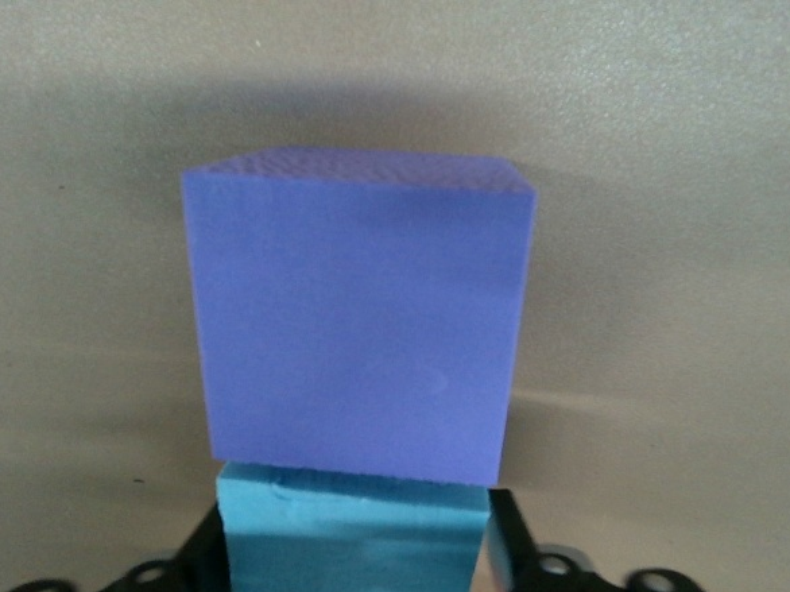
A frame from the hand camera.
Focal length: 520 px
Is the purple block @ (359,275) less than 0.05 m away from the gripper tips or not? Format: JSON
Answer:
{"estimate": false}
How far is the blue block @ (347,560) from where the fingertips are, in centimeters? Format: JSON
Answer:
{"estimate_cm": 4.0}
